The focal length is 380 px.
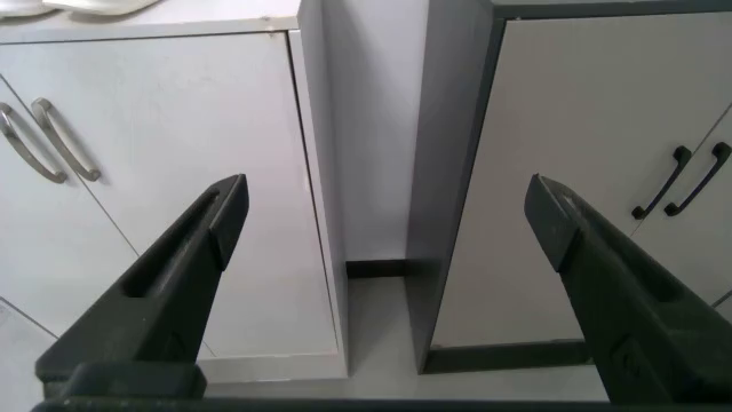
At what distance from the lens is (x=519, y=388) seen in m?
0.906

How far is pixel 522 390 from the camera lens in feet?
2.953

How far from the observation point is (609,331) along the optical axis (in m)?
0.089

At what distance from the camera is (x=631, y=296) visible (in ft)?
0.269

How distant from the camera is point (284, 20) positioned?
0.332 meters

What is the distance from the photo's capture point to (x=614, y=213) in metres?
0.518

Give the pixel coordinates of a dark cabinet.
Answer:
(583,172)

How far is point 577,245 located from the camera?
0.342 feet
